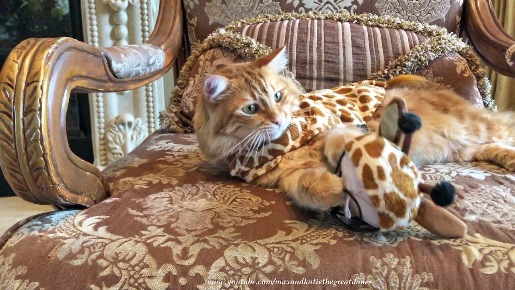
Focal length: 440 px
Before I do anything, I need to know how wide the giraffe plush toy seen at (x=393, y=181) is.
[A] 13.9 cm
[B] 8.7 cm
[A]
